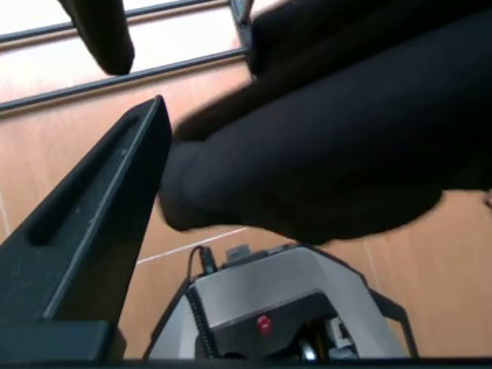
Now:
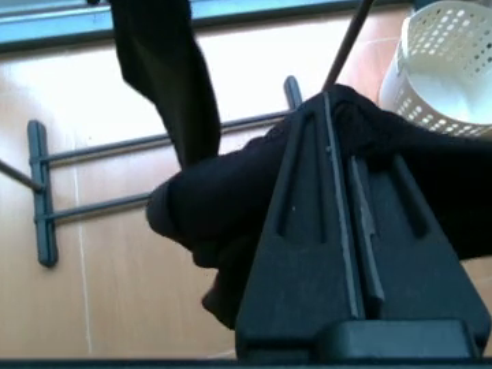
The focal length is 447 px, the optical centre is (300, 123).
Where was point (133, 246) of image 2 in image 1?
[52, 149]
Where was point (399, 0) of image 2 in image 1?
out of view
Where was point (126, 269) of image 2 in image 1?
[46, 175]
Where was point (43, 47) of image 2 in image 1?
out of view
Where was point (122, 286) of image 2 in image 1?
[43, 193]
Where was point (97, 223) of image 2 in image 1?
[5, 125]
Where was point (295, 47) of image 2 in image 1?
out of view
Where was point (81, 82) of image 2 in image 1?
out of view
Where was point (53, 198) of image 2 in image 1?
out of view
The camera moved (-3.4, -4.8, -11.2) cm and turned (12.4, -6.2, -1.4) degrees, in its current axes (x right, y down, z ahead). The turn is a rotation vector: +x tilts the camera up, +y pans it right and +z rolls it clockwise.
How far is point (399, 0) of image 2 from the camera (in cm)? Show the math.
Same point in image 1: out of view, so can't triangulate
Depth by eye ≈ 160.5 cm
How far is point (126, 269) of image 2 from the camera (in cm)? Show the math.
Same point in image 1: (46, 175)
Lens distortion: small
Corrected for the turn = (46, 175) rotated by (-12.4, 6.2, 1.4) degrees = (94, 266)
Shift in x = 94 − 126 = -32 px
Pixels from centre = 94 − 300 = -206 px
Depth = (focal length × move right − pixels from centre × move ahead) ÷ shift = (447 × (-3.4) − (-206) × (-11.2)) ÷ (-32) = (-1519.8 − 2307.2) ÷ (-32) = -3827 ÷ (-32) = 119.6 cm
